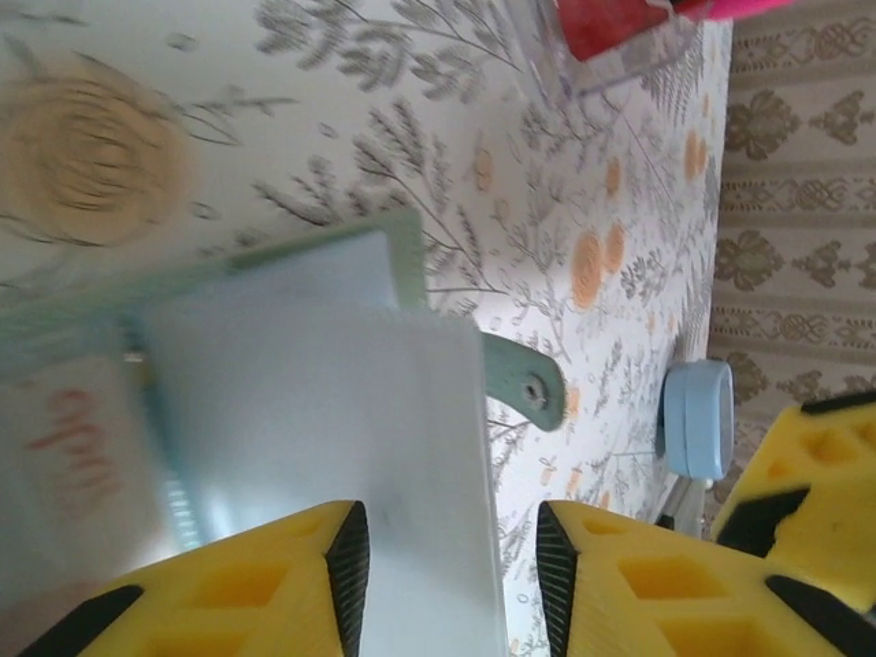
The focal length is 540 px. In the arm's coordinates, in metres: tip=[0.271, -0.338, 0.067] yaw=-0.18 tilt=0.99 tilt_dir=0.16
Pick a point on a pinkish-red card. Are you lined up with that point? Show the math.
Pinkish-red card: at (69, 438)
Going straight down, the gripper lands at: (269, 460)
Offset right in the picture ≈ -0.039 m
Offset up in the picture ≈ 0.018 m
Picture right, in the arm's axes = (cos(yaw), sin(yaw)) = (cos(-0.18), sin(-0.18)) = (0.984, -0.179)
Picture up, in the arm's axes = (-sin(yaw), cos(yaw)) = (0.179, 0.984)
Move = offset right × picture right + offset up × picture up = -0.039 × (0.984, -0.179) + 0.018 × (0.179, 0.984) = (-0.035, 0.025) m
Goal = tip + move = (0.271, -0.338) + (-0.035, 0.025) = (0.236, -0.313) m
Distance to move = √((-0.035)² + 0.025²) = 0.043 m
Lined up (within 0.02 m)? 0.043 ≥ 0.02, so no
